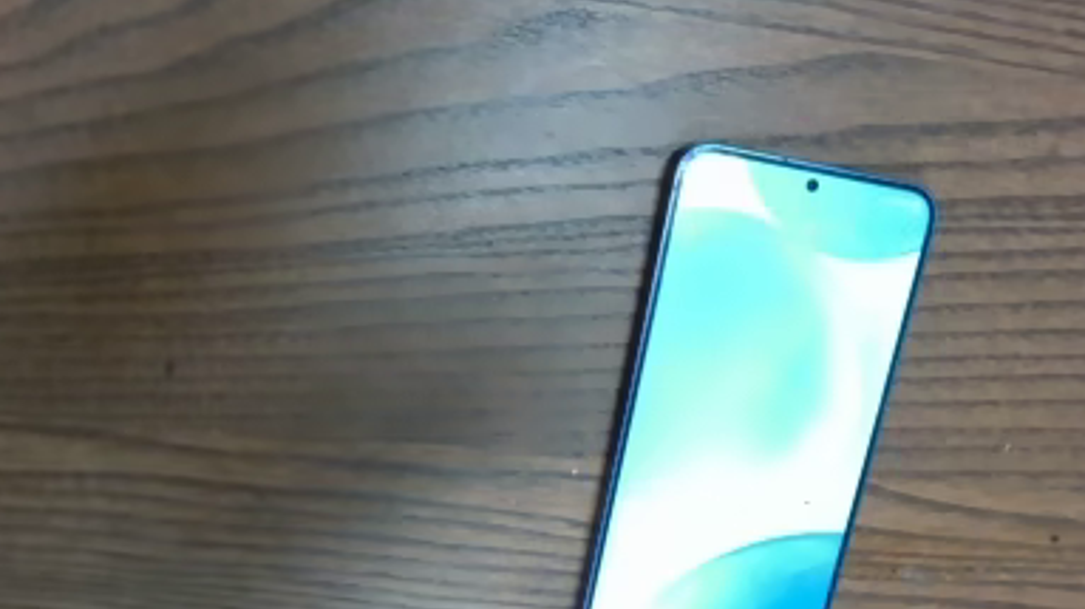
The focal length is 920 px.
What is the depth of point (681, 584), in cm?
26.8
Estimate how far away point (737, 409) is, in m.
0.26
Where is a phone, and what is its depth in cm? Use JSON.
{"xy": [791, 239], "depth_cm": 24.7}
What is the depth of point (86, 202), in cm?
23.0
